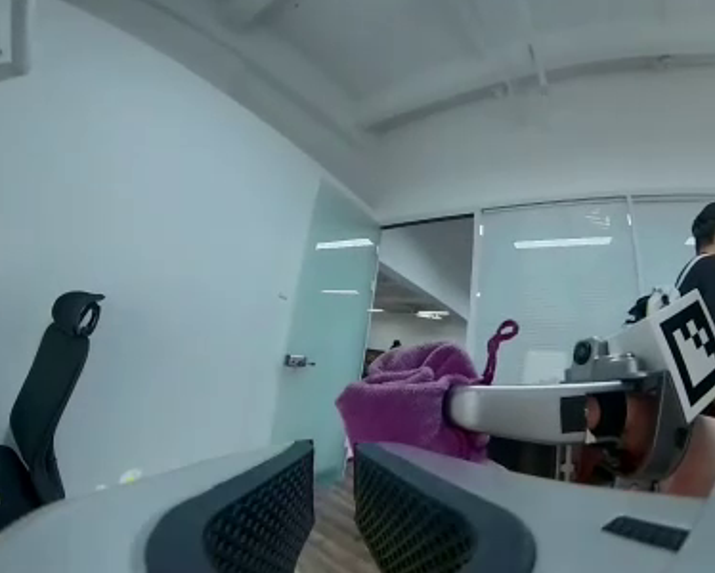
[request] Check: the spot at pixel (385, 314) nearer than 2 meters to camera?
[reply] No.
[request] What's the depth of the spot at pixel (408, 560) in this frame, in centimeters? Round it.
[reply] About 7 centimeters.
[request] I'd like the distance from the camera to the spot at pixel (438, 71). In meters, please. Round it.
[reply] About 2.24 meters.
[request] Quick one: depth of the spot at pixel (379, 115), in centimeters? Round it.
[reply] About 266 centimeters.
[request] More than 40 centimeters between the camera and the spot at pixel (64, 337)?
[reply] Yes.
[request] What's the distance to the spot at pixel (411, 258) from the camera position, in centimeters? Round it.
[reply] About 307 centimeters.
